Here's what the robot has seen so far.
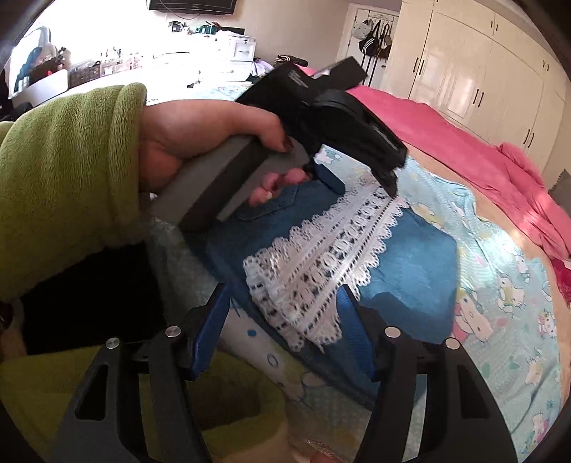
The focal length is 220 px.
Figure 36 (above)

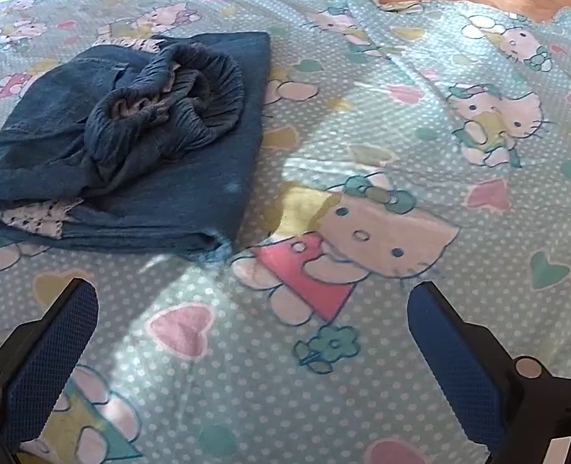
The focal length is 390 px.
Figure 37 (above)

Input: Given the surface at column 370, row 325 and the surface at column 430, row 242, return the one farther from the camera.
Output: the surface at column 430, row 242
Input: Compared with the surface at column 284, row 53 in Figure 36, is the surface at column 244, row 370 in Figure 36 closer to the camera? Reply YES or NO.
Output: YES
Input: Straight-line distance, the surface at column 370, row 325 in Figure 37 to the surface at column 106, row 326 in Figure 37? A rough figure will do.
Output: approximately 128 millimeters
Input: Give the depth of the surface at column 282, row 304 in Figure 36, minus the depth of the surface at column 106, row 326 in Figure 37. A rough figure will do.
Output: -29 millimeters
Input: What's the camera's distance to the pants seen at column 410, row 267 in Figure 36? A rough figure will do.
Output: approximately 178 millimeters
